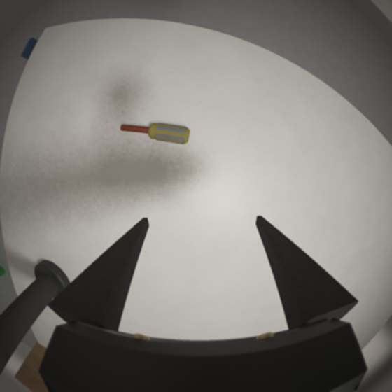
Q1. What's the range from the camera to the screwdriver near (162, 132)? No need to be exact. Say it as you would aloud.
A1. two hundred two millimetres

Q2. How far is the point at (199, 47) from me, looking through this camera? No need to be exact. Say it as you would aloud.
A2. one hundred ninety-nine millimetres

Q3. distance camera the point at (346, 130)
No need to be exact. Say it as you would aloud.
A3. two hundred thirty-one millimetres

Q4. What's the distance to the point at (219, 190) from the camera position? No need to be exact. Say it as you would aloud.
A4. two hundred forty-one millimetres

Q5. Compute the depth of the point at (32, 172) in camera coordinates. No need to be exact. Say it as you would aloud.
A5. two hundred nineteen millimetres

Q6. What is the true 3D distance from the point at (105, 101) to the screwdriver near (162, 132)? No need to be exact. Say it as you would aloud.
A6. one hundred five millimetres

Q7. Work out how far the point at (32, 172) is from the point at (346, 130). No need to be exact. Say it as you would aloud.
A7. five hundred fifty-nine millimetres

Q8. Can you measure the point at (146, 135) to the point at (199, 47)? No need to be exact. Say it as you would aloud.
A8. one hundred fifty-five millimetres

